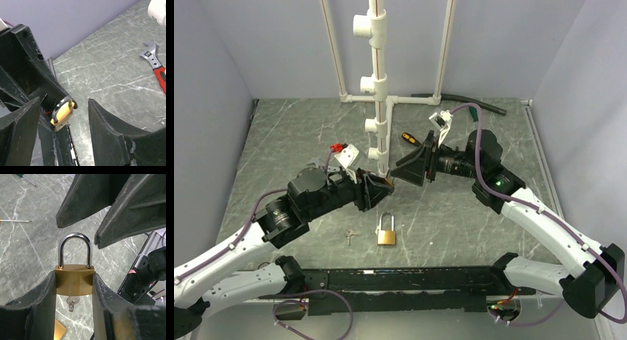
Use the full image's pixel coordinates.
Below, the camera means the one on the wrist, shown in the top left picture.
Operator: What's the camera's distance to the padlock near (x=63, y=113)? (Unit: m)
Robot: 0.181 m
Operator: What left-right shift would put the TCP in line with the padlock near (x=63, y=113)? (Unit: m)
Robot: left by 0.002 m
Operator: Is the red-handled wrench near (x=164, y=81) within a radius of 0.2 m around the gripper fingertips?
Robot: no
